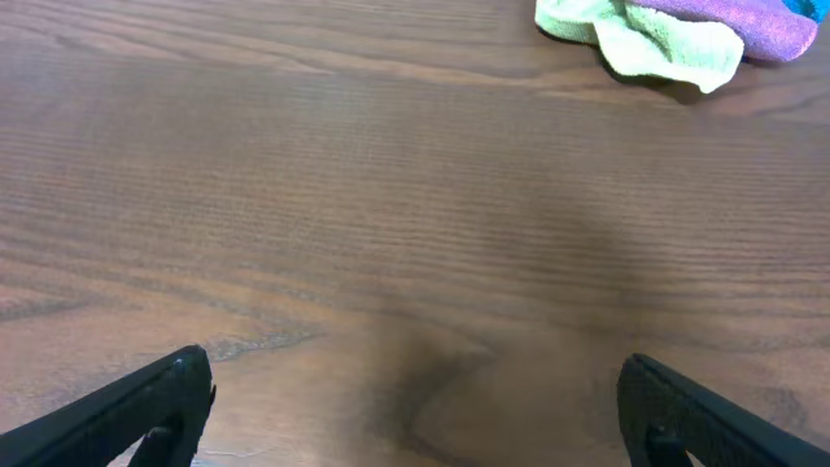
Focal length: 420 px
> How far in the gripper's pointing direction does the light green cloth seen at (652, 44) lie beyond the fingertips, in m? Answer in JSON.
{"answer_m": 0.232}
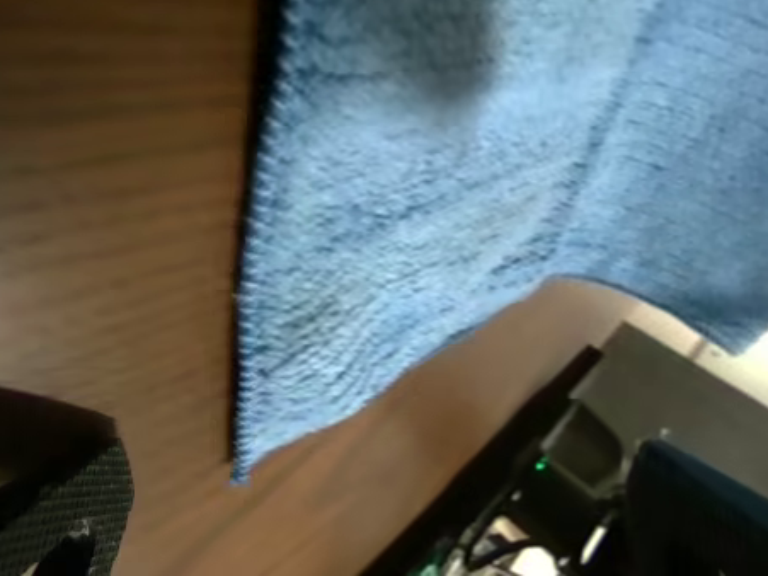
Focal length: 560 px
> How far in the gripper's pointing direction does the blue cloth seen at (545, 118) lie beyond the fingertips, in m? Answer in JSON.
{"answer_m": 0.087}
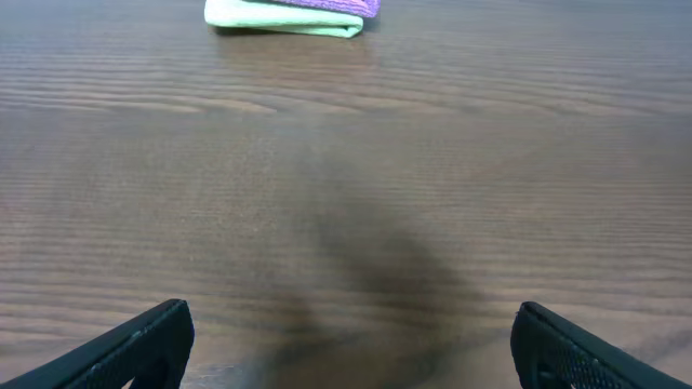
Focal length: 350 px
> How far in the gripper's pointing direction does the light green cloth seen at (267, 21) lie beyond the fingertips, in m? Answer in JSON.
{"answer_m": 0.318}
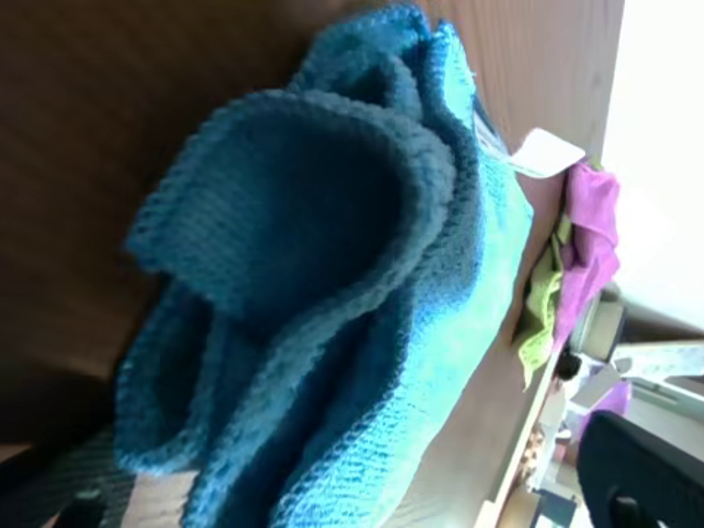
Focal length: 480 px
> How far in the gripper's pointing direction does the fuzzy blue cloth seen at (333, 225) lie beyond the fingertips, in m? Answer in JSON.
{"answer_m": 0.007}
